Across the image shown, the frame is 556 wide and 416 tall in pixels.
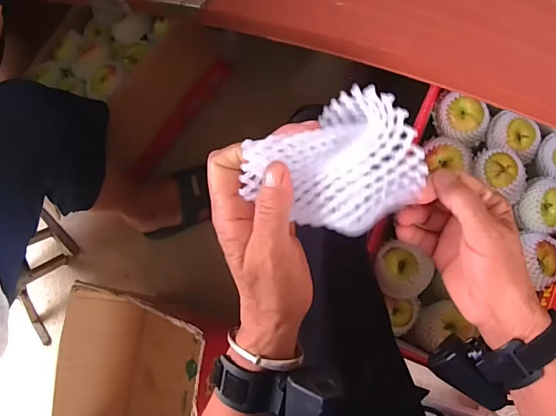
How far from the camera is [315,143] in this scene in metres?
0.258

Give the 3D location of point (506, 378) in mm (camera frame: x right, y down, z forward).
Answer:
(151, 119, 255)

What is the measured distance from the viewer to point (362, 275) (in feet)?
1.395

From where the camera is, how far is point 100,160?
596 mm

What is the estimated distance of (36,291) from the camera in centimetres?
97.2

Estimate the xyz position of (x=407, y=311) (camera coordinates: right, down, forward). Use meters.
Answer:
(0.176, 0.146, 0.583)

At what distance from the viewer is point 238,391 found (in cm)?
27.8

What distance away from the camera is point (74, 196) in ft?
1.956

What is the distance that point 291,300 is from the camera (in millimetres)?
265

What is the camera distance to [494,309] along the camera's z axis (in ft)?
0.827

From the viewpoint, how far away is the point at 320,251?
1.319ft

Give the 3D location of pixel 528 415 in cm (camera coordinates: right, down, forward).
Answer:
(17.3, 15.3, 25.3)
